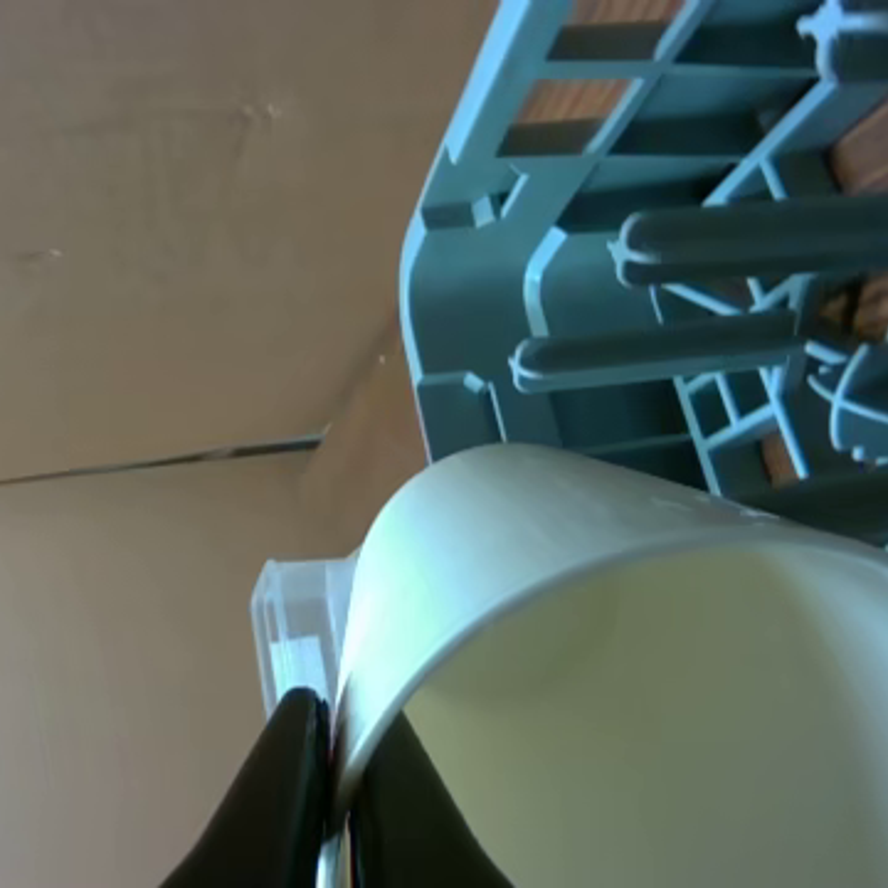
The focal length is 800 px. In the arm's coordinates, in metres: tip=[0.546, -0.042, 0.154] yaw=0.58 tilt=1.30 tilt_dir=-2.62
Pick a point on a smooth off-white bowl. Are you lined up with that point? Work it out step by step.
Smooth off-white bowl: pixel (716, 701)
Where the gripper would land if it went straight down: (836, 641)
Offset right in the picture ≈ -0.014 m
Offset up in the picture ≈ -0.020 m
Picture right, in the arm's axes = (cos(yaw), sin(yaw)) = (cos(0.58), sin(0.58)) = (0.836, 0.548)
Picture up, in the arm's axes = (-sin(yaw), cos(yaw)) = (-0.548, 0.836)
Move = offset right · picture right + offset up · picture up = -0.014 · (0.836, 0.548) + (-0.020) · (-0.548, 0.836) = (-0.001, -0.024) m
Goal = tip + move = (0.546, -0.042) + (-0.001, -0.024) = (0.545, -0.066) m
Distance to move = √((-0.001)² + (-0.024)²) = 0.024 m
Lined up (within 0.02 m)? 0.024 ≥ 0.02, so no
